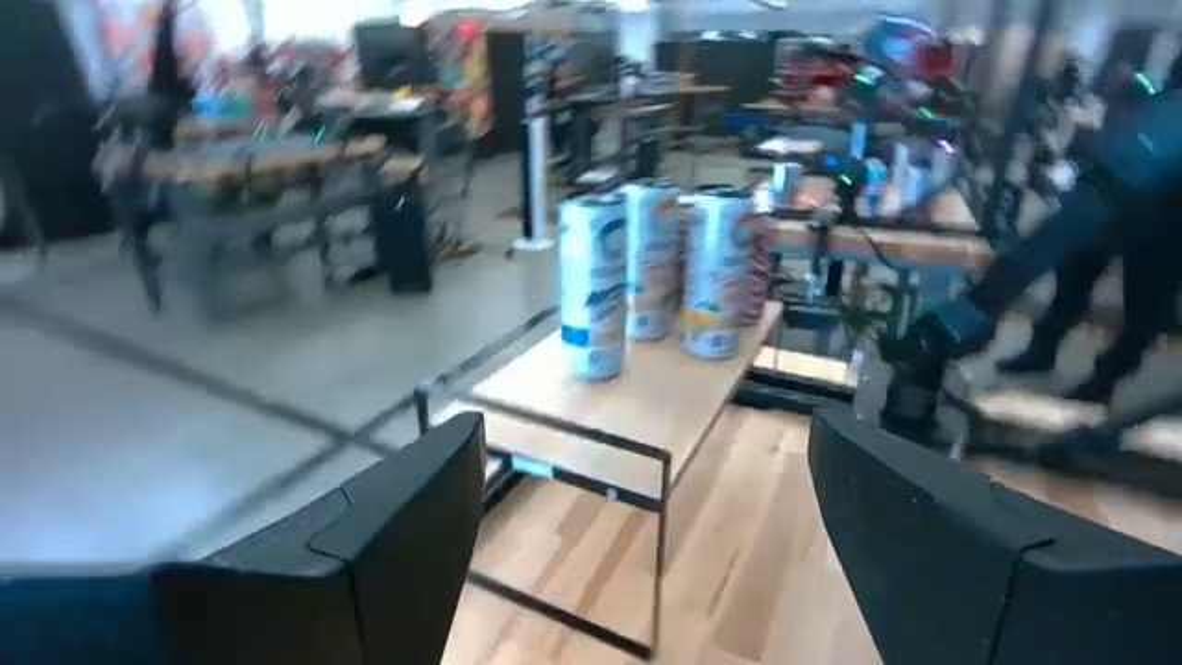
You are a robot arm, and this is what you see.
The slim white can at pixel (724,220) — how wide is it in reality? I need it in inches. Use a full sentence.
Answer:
Side to side, the width of the slim white can at pixel (724,220) is about 2.3 inches.
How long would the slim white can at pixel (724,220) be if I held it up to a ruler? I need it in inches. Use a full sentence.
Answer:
The physical length of the slim white can at pixel (724,220) comes to roughly 6.2 inches.
